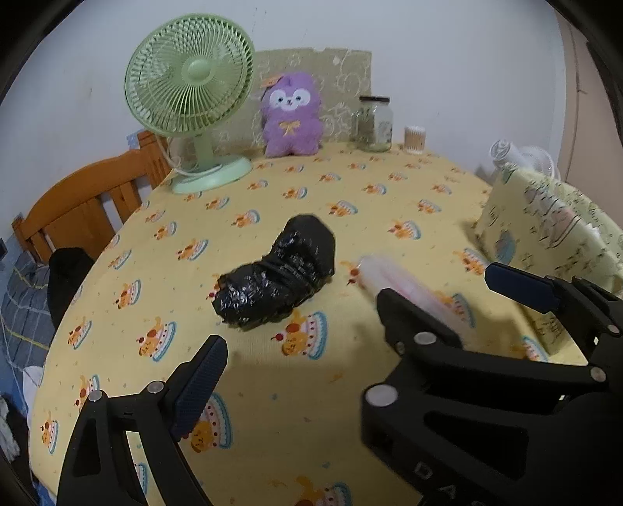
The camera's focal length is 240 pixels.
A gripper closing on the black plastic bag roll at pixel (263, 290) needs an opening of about 1.7 in.
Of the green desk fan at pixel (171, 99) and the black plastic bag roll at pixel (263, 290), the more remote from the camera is the green desk fan.
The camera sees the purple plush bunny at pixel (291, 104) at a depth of 16.6 in.
